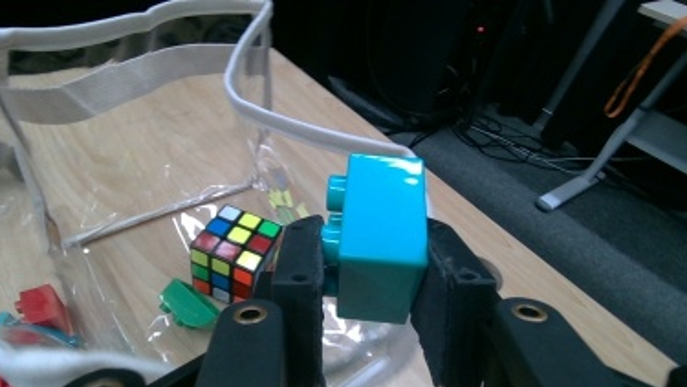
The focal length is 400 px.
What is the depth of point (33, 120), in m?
0.227
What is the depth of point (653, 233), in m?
1.639
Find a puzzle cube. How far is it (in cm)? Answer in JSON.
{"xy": [233, 246], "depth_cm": 31.0}
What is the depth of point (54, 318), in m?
0.273
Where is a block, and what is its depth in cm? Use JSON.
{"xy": [372, 233], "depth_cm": 9.3}
